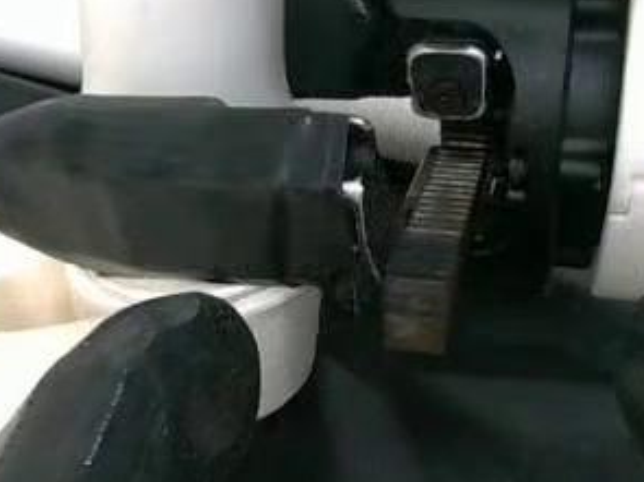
Q1. What is the distance between the camera and the surface at column 297, row 426, in inches? Number only.
A1. 7.1

Q2. What is the distance between the camera and the surface at column 490, row 155, in inches? Number only.
A2. 5.2

Q3. What is the distance between the camera and the surface at column 136, row 334, in inches? Number only.
A3. 3.1

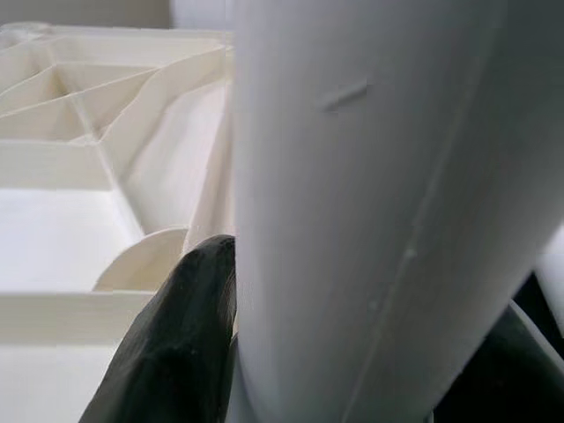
Q4. What is the distance between the camera and the leg near column 379, row 202, in inches? Number only.
A4. 1.8

Q5. What is the distance between the camera and the surface at column 94, row 108, in inches? Number only.
A5. 11.1

Q6. What is the distance between the camera and the surface at column 83, row 130, in inches? Number only.
A6. 10.8

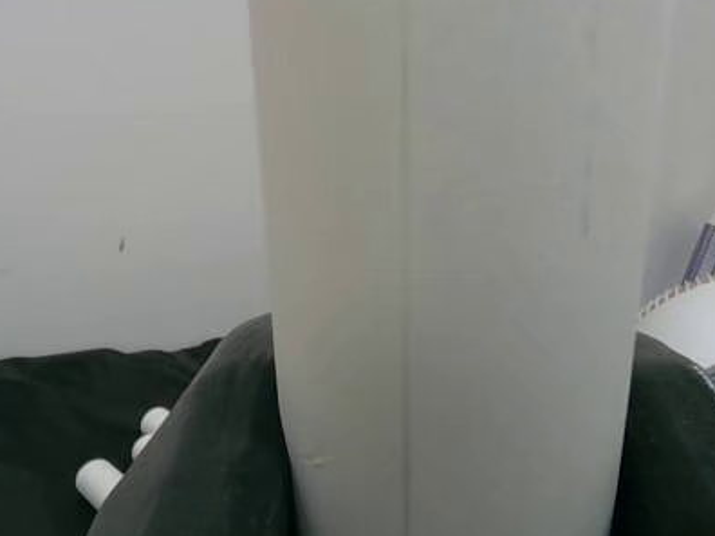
Q7. What is the distance between the camera and the white table leg near column 454, row 316, in inches? Number only.
A7. 2.2

Q8. What is the distance between the camera and the surface at column 677, row 388, in inches? Number only.
A8. 2.7

Q9. What is the distance between the camera and the surface at column 607, row 518, in inches? Number only.
A9. 2.6

